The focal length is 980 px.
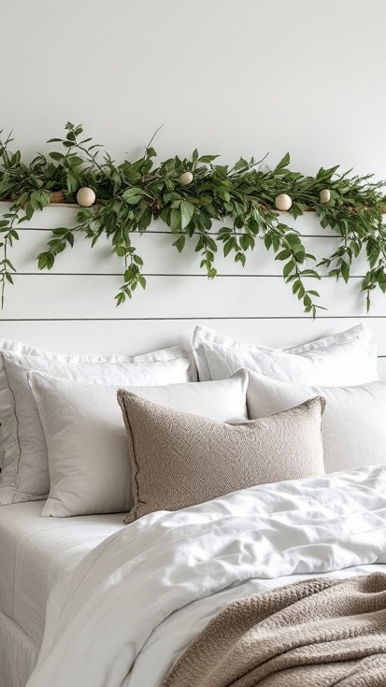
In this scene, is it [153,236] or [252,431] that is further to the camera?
[153,236]

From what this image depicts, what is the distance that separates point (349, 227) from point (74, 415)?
136 cm

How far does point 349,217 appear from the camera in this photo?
3.62 meters

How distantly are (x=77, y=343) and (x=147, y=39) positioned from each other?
44.0 inches

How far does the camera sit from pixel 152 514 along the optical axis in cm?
233

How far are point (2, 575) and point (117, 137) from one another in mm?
1565

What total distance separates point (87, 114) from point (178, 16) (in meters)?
0.51

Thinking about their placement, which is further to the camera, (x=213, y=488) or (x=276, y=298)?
(x=276, y=298)

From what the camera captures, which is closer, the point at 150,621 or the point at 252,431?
the point at 150,621

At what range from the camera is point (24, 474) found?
300 cm

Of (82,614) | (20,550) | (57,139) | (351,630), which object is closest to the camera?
(351,630)

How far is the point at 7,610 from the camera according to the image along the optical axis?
2627 millimetres

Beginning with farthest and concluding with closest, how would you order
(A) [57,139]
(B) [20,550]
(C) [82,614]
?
1. (A) [57,139]
2. (B) [20,550]
3. (C) [82,614]

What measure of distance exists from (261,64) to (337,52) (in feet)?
1.10

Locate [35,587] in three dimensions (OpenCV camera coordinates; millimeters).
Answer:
(-390, 606, 2426)

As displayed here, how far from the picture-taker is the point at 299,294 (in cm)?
356

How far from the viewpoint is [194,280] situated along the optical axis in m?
3.47

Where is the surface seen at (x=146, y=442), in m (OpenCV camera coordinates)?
(-0.13, 0.27, 2.65)

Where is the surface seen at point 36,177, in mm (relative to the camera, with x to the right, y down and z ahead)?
(-511, -544, 3176)

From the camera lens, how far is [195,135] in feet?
11.6

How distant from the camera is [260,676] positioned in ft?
5.08

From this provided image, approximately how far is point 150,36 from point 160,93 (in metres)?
0.20

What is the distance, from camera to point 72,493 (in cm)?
278
